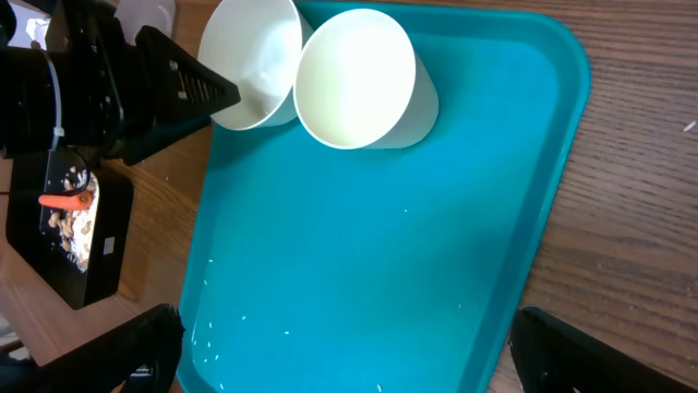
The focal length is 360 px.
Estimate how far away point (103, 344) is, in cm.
6.9
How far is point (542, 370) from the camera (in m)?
0.08
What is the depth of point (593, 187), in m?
0.21
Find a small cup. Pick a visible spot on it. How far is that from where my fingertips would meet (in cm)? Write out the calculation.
Where the fingertips would meet: pixel (345, 325), depth ≈ 9.5 cm
Small cup: pixel (364, 92), depth ≈ 19.4 cm
Forward = object depth - fingertip depth = 19.4 - 9.5 = 9.9 cm
Right of the fingertips ≈ 1.0 cm
Down from the fingertips ≈ -9.1 cm
Total distance = √(forward² + right² + down²) = √(9.9² + 1.0² + (-9.1)²) = 13.5 cm
